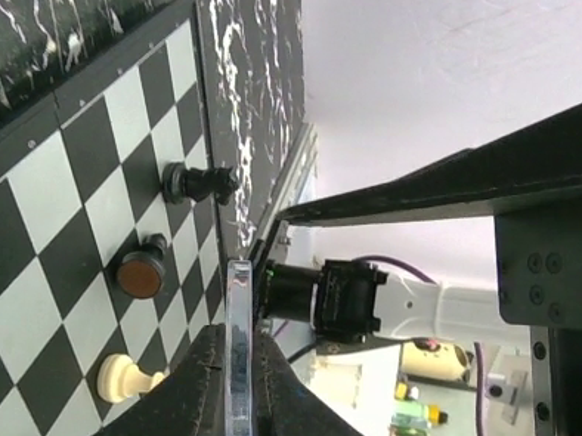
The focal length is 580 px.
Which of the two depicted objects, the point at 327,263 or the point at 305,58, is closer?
the point at 327,263

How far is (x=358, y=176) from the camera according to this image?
0.88 metres

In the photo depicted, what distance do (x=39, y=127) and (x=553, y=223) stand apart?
0.591ft

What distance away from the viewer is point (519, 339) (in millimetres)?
485

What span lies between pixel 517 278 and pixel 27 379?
0.604 ft

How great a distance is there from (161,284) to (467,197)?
16.7 cm

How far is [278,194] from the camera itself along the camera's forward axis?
689 mm

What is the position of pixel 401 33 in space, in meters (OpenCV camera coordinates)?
(0.129, -0.218, 0.720)

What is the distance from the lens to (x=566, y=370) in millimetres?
183

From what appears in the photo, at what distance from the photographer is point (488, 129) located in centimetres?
78.3

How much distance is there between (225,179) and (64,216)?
0.10 m

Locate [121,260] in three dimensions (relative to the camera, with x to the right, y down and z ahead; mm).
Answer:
(-84, 21, 283)

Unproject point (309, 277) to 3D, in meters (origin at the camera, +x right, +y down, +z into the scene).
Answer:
(0.019, 0.064, 0.625)

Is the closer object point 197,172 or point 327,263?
point 197,172

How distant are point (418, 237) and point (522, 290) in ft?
2.33

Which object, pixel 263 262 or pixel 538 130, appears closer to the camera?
pixel 538 130

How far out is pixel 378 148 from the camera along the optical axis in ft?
2.75

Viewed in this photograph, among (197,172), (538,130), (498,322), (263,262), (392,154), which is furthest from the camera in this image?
(392,154)

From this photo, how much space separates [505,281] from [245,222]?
38.9cm

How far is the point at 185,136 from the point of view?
1.153 feet

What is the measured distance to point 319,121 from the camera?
822 mm

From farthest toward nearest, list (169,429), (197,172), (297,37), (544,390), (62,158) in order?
(297,37) → (197,172) → (62,158) → (544,390) → (169,429)

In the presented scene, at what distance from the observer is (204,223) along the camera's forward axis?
1.312 ft
